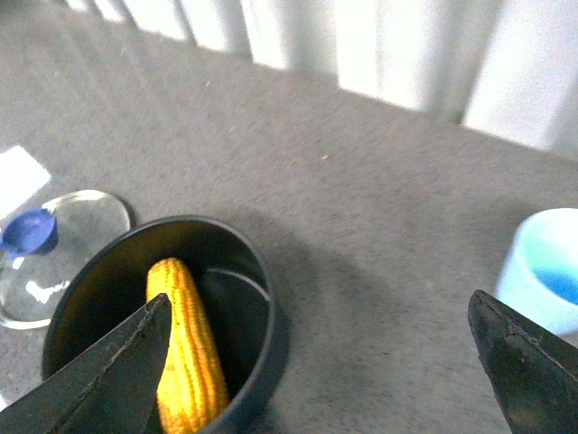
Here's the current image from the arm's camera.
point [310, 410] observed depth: 27.8 cm
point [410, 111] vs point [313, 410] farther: point [410, 111]
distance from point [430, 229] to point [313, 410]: 19.9 cm
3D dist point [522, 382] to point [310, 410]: 23.0 cm
